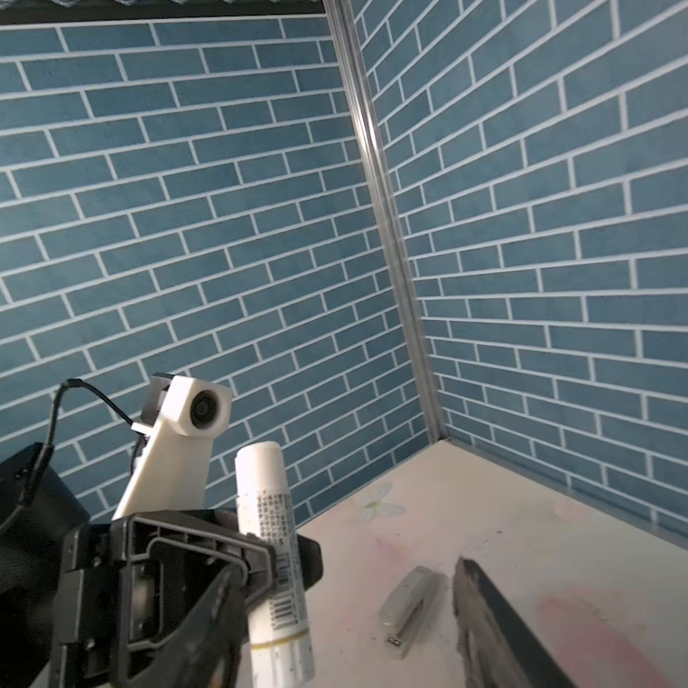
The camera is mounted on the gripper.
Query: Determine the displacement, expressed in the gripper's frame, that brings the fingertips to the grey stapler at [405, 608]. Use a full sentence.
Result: In the gripper frame, the offset from the fingertips to the grey stapler at [405, 608] is 0.077 m right, 0.370 m down and 0.229 m forward.
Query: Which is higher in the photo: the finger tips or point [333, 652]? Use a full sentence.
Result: In the photo, the finger tips appear higher than point [333, 652].
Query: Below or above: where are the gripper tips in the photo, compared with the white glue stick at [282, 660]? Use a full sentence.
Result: The gripper tips appear above the white glue stick at [282, 660] in the photo.
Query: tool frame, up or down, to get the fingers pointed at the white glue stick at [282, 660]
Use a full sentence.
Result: To aim directly at the white glue stick at [282, 660], the end effector must shift, in its own frame, down.
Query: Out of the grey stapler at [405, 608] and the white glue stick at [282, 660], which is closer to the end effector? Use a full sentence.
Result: Between the grey stapler at [405, 608] and the white glue stick at [282, 660], the end effector is closest to the white glue stick.
